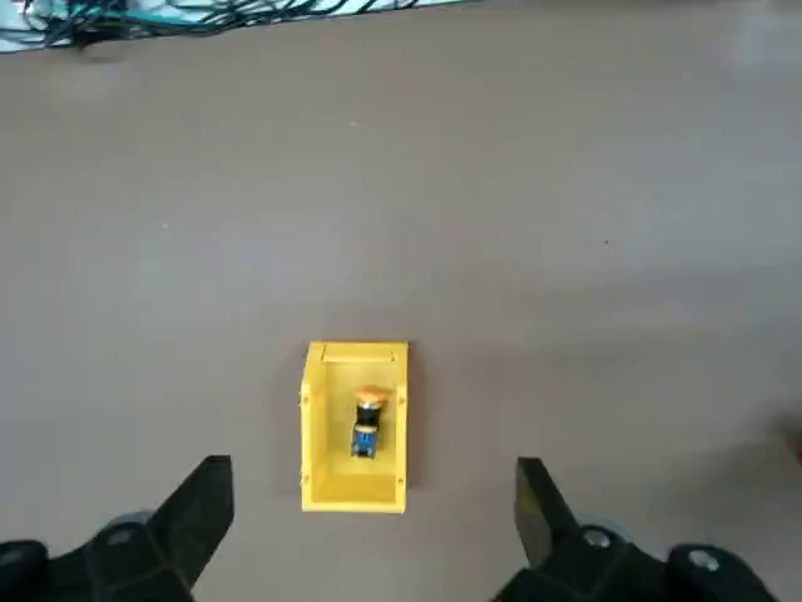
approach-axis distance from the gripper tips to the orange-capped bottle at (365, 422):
396 millimetres.
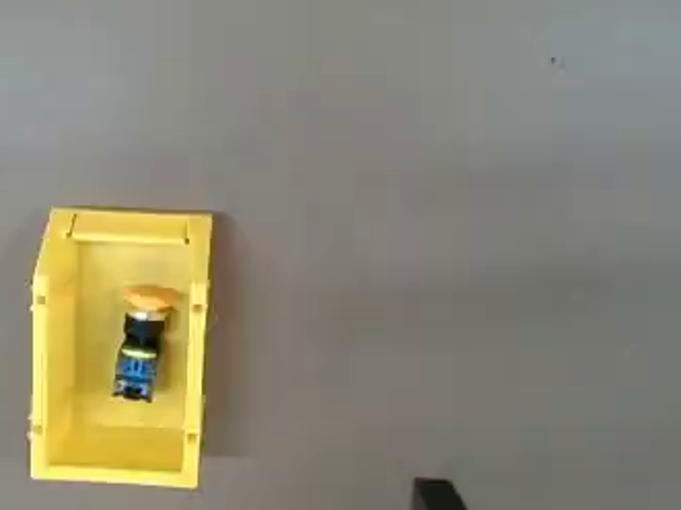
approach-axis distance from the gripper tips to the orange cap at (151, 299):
414 millimetres.
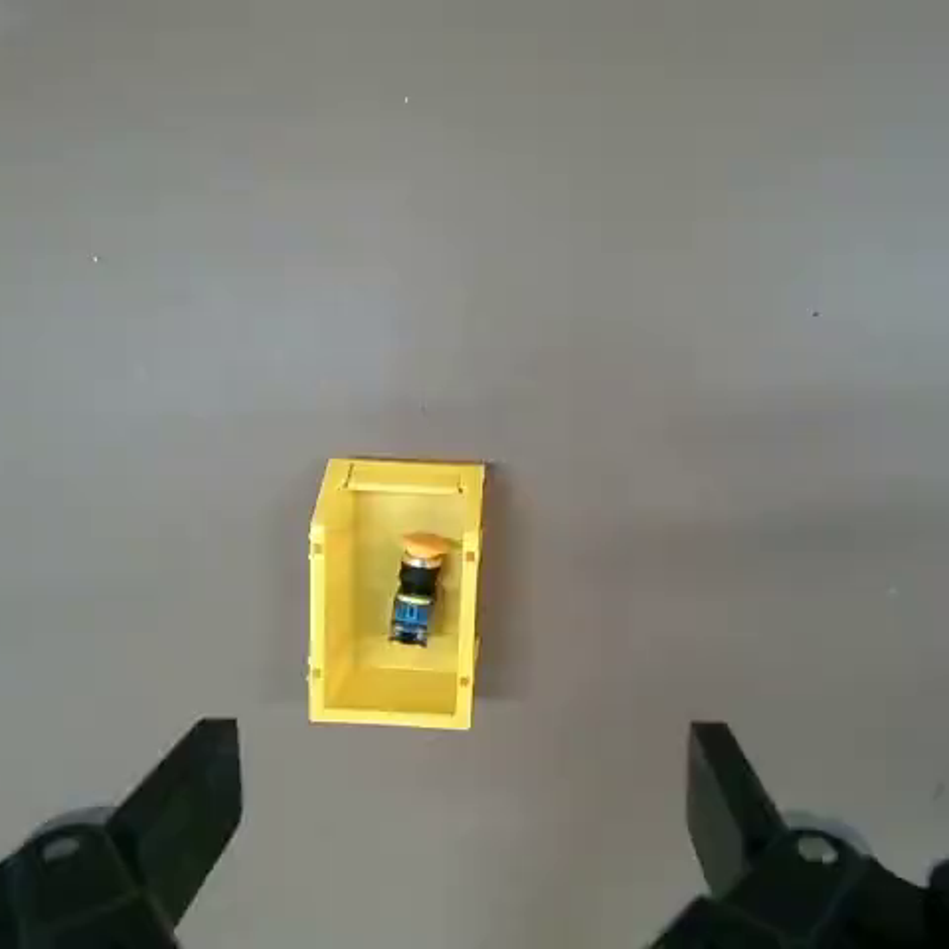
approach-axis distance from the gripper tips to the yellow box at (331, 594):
381 millimetres.
